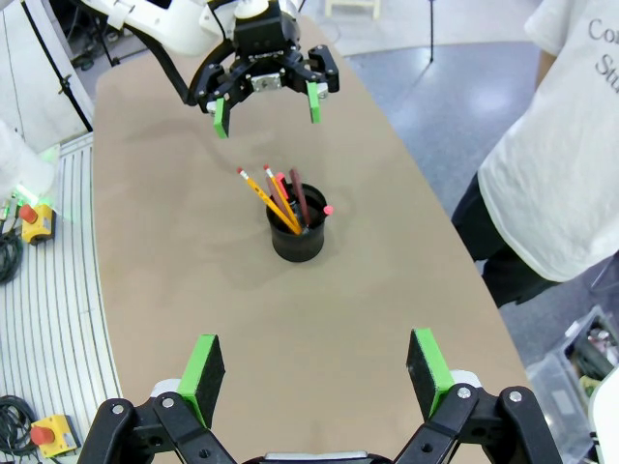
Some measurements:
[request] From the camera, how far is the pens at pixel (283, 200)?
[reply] Approximately 47.6cm.
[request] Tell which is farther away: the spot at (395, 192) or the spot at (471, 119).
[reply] The spot at (471, 119).
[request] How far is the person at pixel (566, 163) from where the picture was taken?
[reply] Approximately 46.6cm.
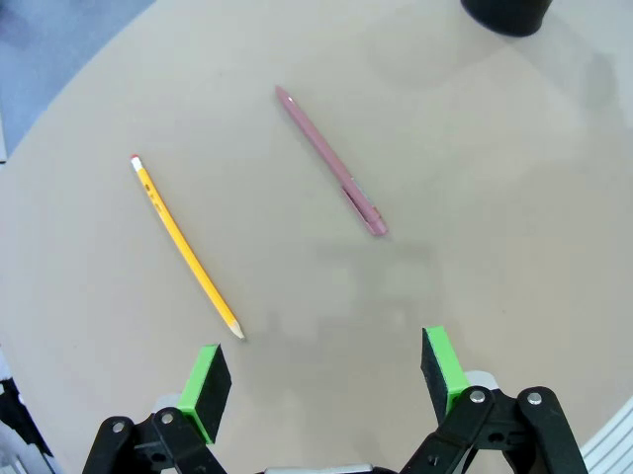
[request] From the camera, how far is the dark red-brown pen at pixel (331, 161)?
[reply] Approximately 25.7cm.
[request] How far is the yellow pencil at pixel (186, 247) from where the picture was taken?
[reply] Approximately 26.5cm.
